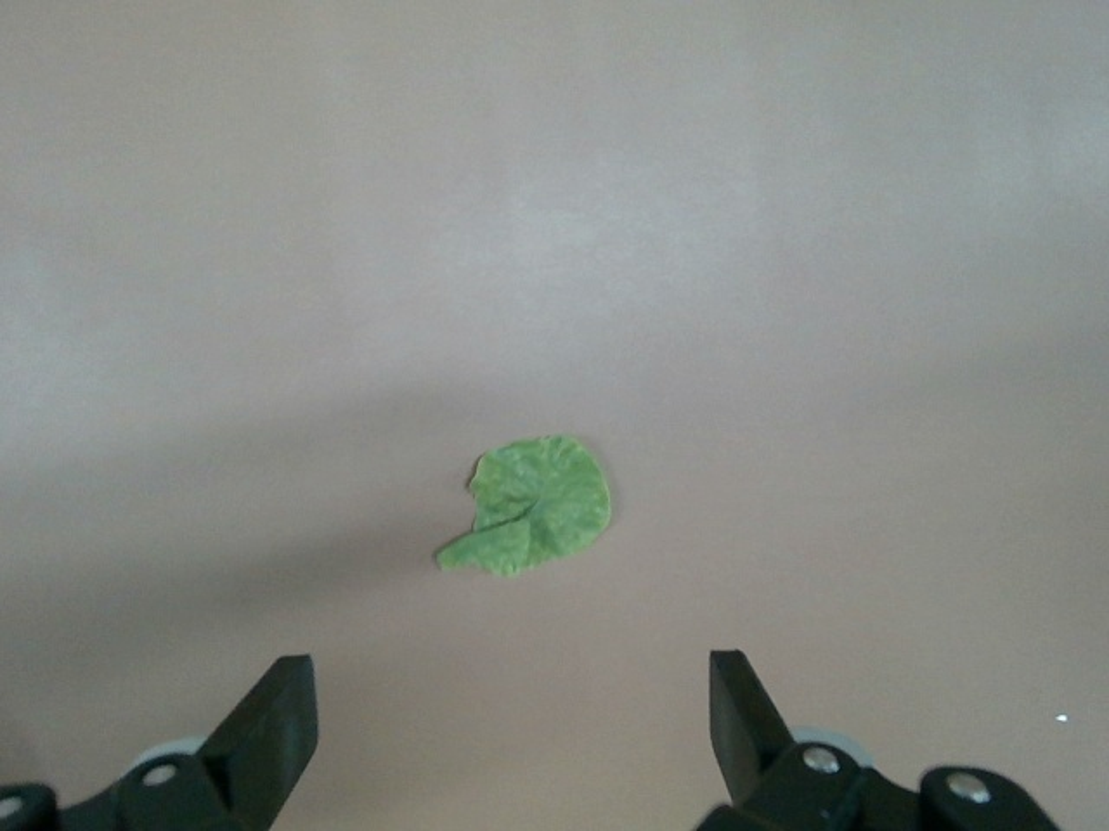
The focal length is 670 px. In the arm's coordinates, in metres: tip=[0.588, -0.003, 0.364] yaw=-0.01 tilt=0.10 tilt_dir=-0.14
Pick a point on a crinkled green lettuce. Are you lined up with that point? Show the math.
Crinkled green lettuce: at (534, 508)
Going straight down, the gripper lands at: (494, 433)
Error right in the picture ≈ 0.031 m
Error up in the picture ≈ -0.063 m
Picture right, in the arm's axes = (cos(yaw), sin(yaw)) = (cos(-0.01), sin(-0.01)) = (1.000, -0.010)
Picture up, in the arm's axes = (-sin(yaw), cos(yaw)) = (0.010, 1.000)
Move = error right × picture right + error up × picture up = 0.031 × (1.000, -0.010) + (-0.063) × (0.010, 1.000) = (0.030, -0.063) m
Goal = tip + move = (0.588, -0.003) + (0.030, -0.063) = (0.618, -0.066) m
Distance to move = √(0.030² + (-0.063)²) = 0.070 m
Lined up (within 0.02 m)? 0.070 ≥ 0.02, so no
